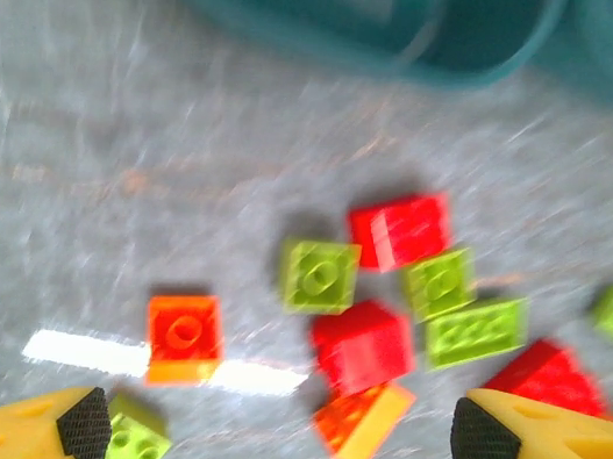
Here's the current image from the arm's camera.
### To set a sponge in the opposite half of the image from the red lego at (x=400, y=232), should the robot put it in the right or left half?
Left.

### In a top-to-bottom list of what's in the photo, would the red lego at (x=400, y=232) be placed ahead of the orange brick at (x=354, y=424)?
Yes.

